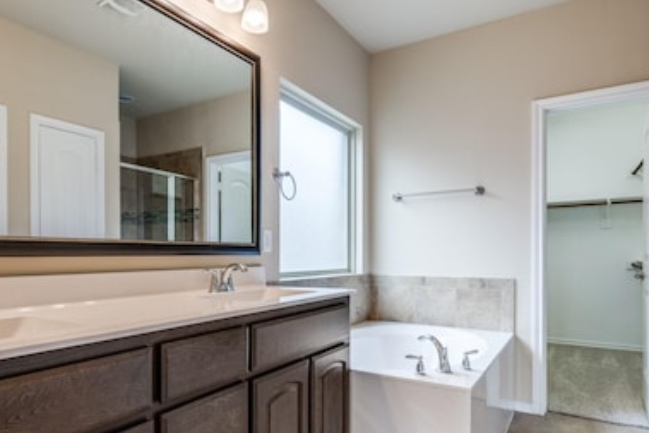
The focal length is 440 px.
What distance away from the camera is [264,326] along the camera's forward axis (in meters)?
1.39

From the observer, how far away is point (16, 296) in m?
1.16

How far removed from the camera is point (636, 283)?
462cm

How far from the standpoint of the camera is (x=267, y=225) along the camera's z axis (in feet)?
7.41

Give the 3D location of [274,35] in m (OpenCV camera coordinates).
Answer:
(-0.28, -0.94, 2.42)

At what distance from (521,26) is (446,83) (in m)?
0.53

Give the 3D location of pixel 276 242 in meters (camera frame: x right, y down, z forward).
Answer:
(-0.26, 0.14, 2.33)

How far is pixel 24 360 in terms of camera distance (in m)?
0.75

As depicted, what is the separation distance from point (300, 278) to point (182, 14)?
4.91 feet

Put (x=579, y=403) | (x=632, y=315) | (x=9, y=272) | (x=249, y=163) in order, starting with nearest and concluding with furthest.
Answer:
(x=9, y=272) → (x=249, y=163) → (x=579, y=403) → (x=632, y=315)

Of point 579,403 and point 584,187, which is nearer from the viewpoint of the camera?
point 579,403

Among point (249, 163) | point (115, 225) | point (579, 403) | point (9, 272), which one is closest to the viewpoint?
point (9, 272)

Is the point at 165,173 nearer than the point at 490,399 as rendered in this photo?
Yes

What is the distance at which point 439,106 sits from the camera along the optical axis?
329cm

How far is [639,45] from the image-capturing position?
9.22 feet

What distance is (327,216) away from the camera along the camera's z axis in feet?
10.0

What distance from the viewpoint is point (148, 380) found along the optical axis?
0.98 m

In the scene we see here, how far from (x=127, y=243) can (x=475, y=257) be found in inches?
91.3

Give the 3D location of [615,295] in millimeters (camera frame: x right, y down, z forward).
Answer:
(2867, 810, 4677)

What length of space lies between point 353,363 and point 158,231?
1.14 metres

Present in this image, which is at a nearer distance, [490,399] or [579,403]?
[490,399]

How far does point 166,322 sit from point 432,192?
8.24ft

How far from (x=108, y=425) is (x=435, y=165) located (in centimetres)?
279
